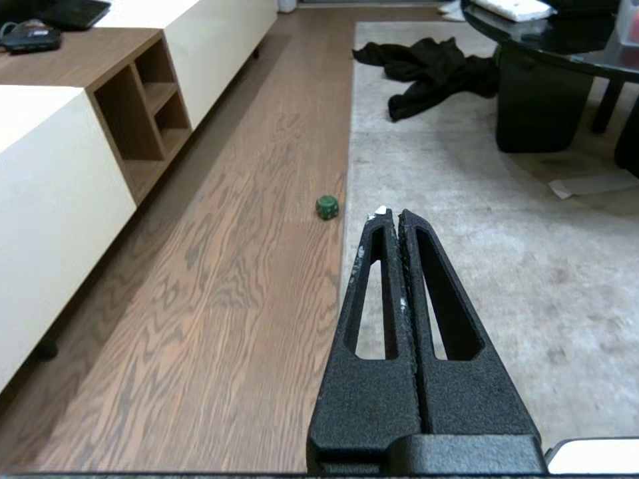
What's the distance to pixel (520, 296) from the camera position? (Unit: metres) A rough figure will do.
~0.90 m
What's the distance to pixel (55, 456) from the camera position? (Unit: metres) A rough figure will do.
~0.75 m
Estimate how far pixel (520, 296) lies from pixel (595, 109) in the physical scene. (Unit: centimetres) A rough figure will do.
~98 cm
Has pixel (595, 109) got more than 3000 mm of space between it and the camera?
no
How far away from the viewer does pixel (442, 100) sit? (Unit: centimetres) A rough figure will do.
~161 cm
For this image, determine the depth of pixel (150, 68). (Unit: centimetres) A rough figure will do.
~117 cm
